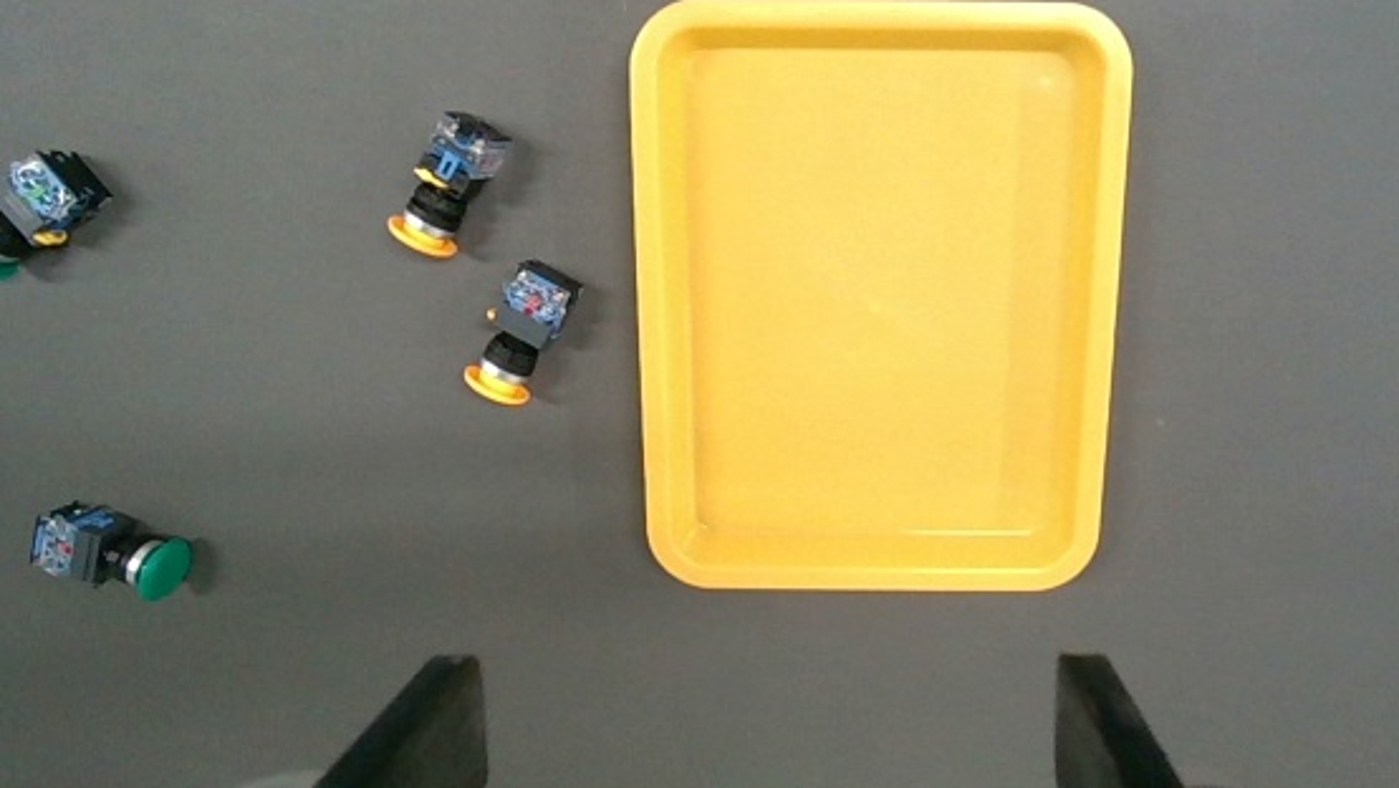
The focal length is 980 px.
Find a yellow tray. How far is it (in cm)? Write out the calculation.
Pixel: (877, 183)
Edge pixels: (881, 3), (881, 587)
Span in the image = 587 - 3 = 584 px
True span ≈ 33.0 cm
Depth = focal length × true span / span in the image = 980 × 33.0 / 584 = 55.4 cm
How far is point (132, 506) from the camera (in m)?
0.612
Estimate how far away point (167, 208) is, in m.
0.569
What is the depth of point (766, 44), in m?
0.533
